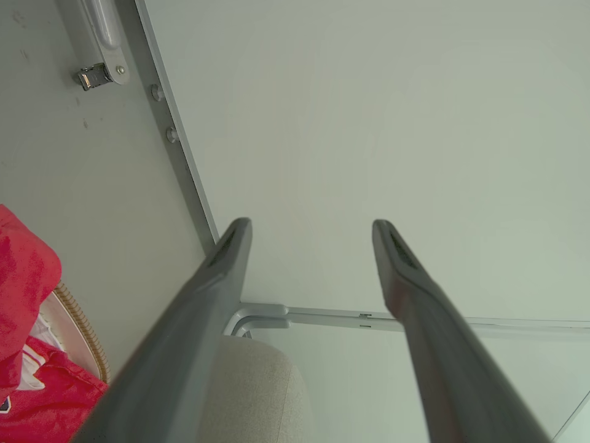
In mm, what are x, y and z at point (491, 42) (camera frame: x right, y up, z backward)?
(319, 292, -459)

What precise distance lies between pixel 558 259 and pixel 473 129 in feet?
1.283

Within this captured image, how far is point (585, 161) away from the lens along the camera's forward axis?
1.720 ft

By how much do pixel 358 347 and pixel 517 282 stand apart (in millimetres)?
517

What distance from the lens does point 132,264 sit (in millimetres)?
645

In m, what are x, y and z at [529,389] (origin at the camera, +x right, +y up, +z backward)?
(0.765, -0.549, -0.942)

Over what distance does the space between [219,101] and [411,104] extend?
1.257 feet

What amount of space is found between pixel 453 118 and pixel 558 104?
169 millimetres

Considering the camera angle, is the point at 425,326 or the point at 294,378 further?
the point at 294,378

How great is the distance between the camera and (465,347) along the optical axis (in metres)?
0.063

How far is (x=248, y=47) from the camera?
549mm

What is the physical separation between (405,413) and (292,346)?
564 mm

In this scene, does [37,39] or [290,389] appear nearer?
[37,39]

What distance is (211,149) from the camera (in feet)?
2.271

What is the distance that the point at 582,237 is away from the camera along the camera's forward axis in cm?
61.0

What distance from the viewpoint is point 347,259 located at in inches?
31.61

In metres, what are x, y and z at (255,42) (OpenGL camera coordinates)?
(-0.072, 0.332, -0.542)

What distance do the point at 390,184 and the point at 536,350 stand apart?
696 millimetres

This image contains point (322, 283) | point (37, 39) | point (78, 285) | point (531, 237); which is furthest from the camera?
point (322, 283)

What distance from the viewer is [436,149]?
58.3 centimetres

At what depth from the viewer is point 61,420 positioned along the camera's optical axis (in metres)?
0.350

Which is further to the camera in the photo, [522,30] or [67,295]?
[522,30]

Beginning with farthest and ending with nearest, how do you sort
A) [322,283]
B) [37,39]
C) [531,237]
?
1. [322,283]
2. [531,237]
3. [37,39]
